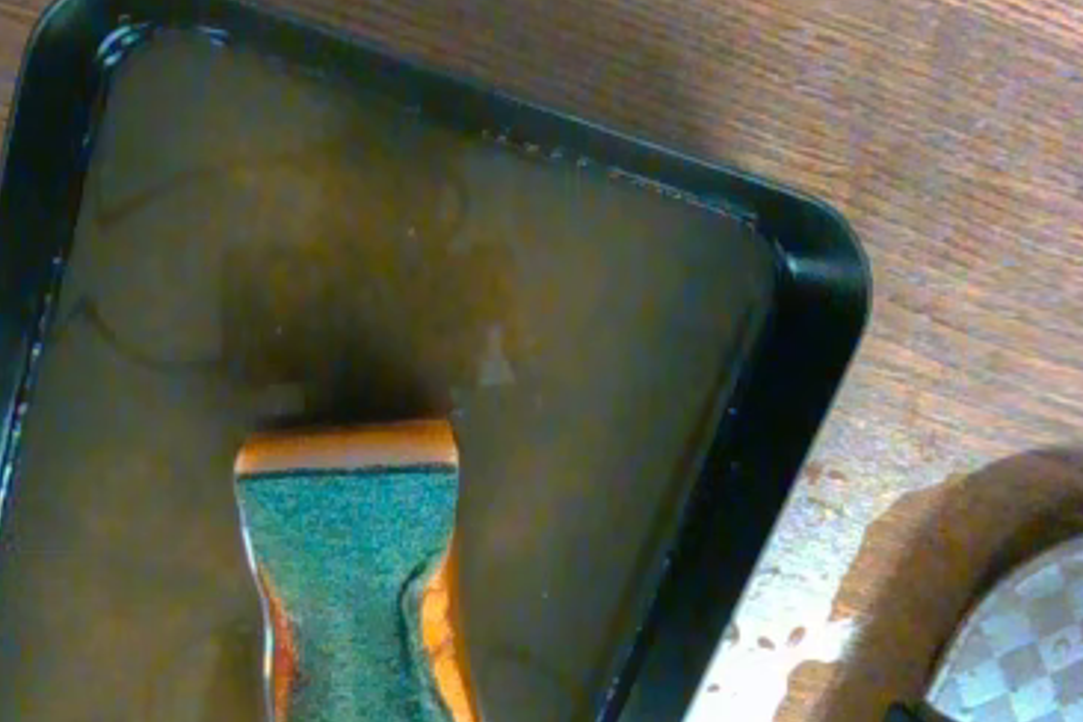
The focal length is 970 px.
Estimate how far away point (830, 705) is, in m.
0.28
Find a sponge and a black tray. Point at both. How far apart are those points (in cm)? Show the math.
Sponge: at (356, 599), depth ≈ 23.7 cm
Black tray: at (1, 421), depth ≈ 24.7 cm
Gap in the image plane ≈ 10.2 cm
Depth gap = 24.7 − 23.7 = 1.0 cm
Straight-line distance = √(gap in the image plane² + depth gap²) = √(10.2² + 1.0²) = 10.2 cm
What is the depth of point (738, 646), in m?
0.28
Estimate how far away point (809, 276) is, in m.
0.23
